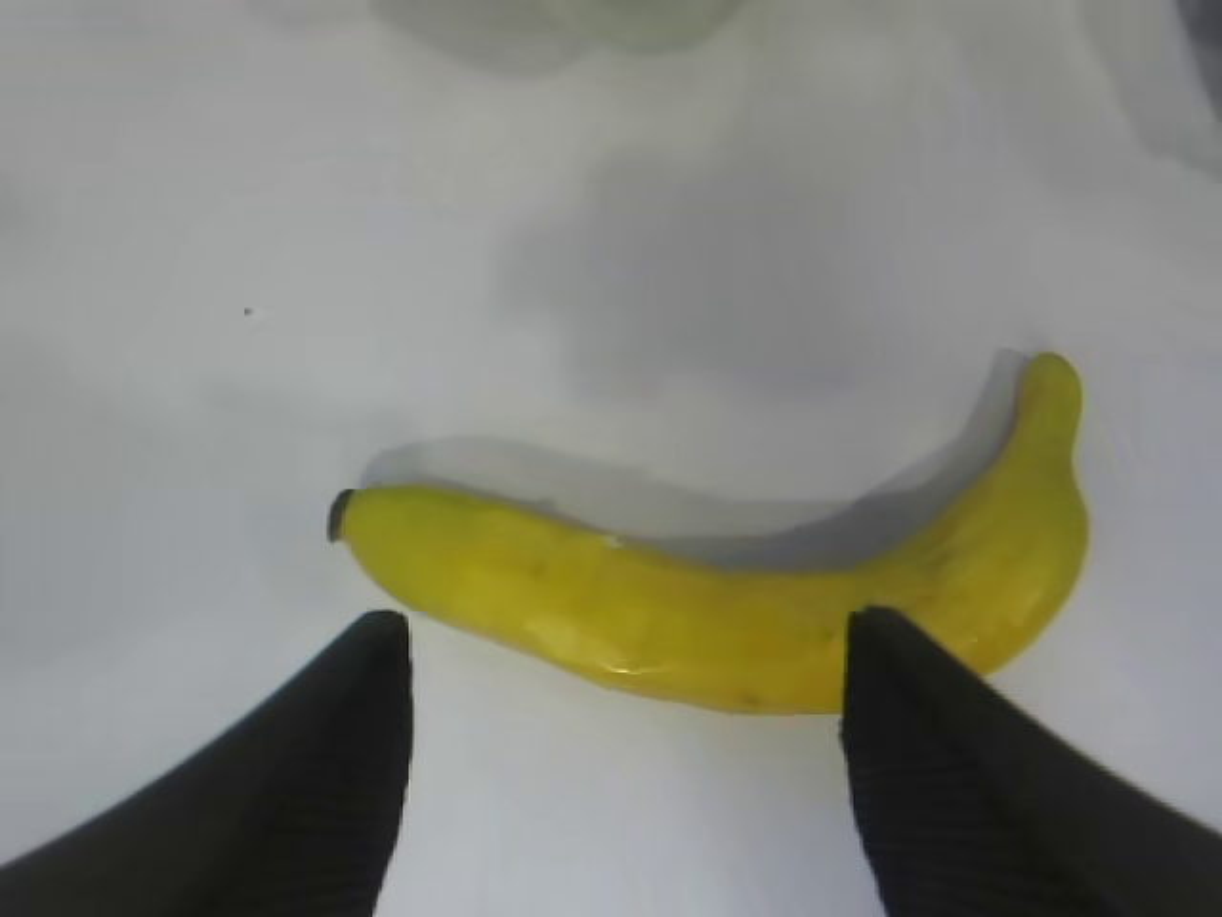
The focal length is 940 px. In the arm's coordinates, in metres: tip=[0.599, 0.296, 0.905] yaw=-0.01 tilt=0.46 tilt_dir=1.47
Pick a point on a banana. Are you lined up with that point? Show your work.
Banana: pixel (726, 612)
Where the gripper would land: (602, 601)
Offset right in the picture ≈ 0.029 m
Offset up in the picture ≈ -0.002 m
Picture right, in the arm's axes = (cos(yaw), sin(yaw)) = (cos(-0.01), sin(-0.01)) = (1.000, -0.010)
Picture up, in the arm's axes = (-sin(yaw), cos(yaw)) = (0.010, 1.000)
Move = offset right × picture right + offset up × picture up = 0.029 × (1.000, -0.010) + (-0.002) × (0.010, 1.000) = (0.029, -0.002) m
Goal = tip + move = (0.599, 0.296) + (0.029, -0.002) = (0.628, 0.294) m
Length of the move = √(0.029² + (-0.002)²) = 0.029 m
Lined up (within 0.02 m)? 0.029 ≥ 0.02, so no
